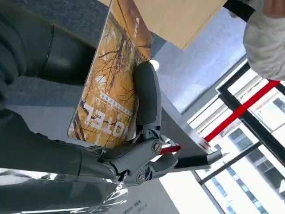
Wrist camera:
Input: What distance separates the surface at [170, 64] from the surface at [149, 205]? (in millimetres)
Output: 2351 millimetres.
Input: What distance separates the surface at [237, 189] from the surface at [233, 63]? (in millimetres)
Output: 2277 millimetres.
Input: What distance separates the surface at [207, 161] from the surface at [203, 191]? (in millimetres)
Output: 3154 millimetres.
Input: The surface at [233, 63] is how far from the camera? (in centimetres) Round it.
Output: 317 centimetres.
